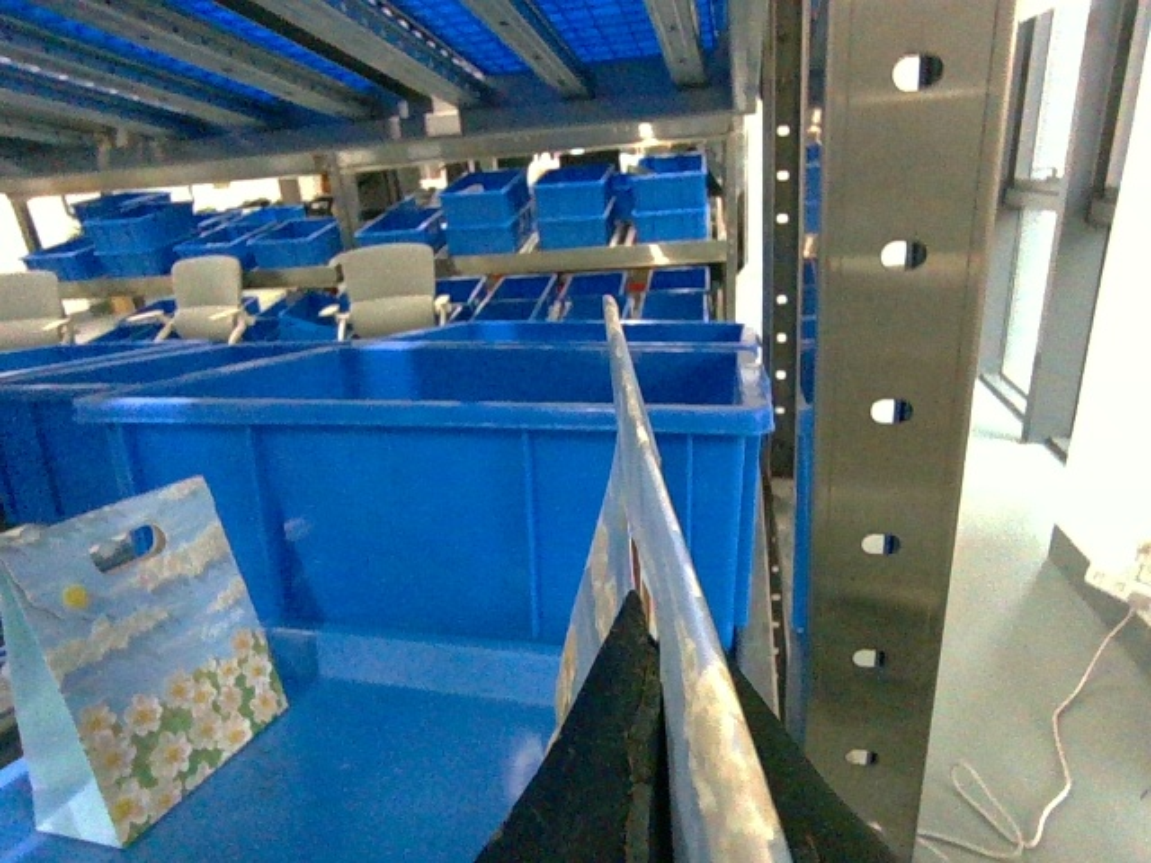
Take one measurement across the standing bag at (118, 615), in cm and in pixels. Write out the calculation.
Actual size ≈ 15.6 cm
Edge pixels: (88, 513), (174, 805)
Size in pixels = √((174 − 88)² + (805 − 513)²) = 304 px
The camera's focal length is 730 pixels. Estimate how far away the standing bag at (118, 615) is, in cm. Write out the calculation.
Depth = focal length × actual size ÷ size in pixels = 730 × 15.6 ÷ 304 = 37.5 cm
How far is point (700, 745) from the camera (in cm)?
7.0
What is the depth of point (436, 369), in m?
0.81
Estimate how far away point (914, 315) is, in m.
0.22
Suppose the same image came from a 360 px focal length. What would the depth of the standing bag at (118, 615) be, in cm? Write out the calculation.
Depth = focal length × actual size ÷ size in pixels = 360 × 15.6 ÷ 304 = 18.5 cm
